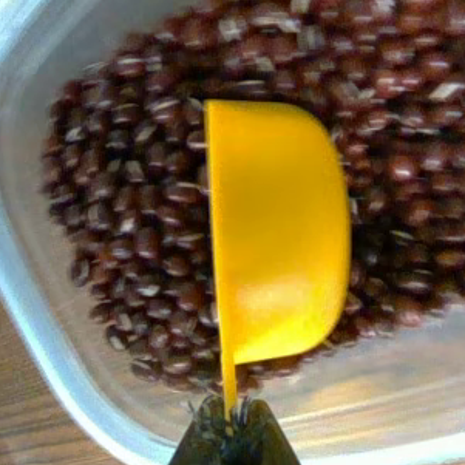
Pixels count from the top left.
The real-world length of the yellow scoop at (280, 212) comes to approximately 5.5 cm.
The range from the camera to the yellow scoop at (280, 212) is 10.2 cm.
